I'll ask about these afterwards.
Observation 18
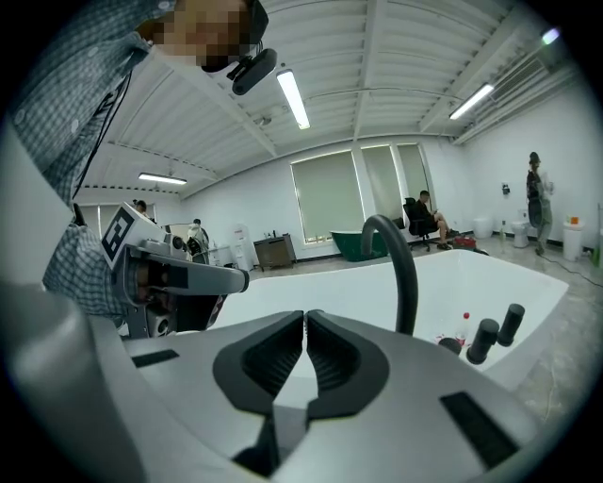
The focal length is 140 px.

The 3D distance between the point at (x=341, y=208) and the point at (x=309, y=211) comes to 0.79 m.
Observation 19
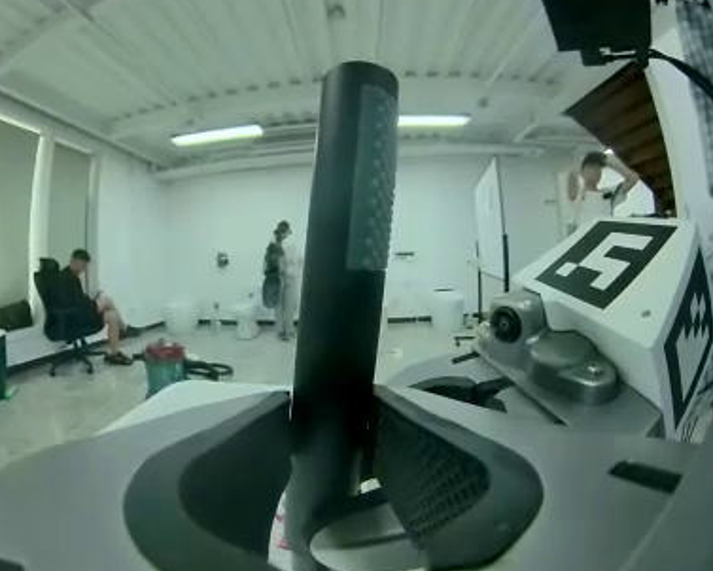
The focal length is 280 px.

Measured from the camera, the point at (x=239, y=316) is 3.69 m away.
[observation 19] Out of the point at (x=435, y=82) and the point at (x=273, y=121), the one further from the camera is the point at (x=273, y=121).
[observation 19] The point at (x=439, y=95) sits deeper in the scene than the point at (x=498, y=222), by 0.62 m.
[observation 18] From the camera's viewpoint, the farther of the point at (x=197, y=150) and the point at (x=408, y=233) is the point at (x=408, y=233).
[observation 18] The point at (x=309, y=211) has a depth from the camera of 3.48 m.
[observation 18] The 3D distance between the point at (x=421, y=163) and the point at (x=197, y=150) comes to 5.30 m.
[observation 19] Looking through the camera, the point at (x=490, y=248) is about 2.41 m away.
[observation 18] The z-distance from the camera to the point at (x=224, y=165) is 3.24 m.
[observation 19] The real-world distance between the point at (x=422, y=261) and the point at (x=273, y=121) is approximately 3.03 m.
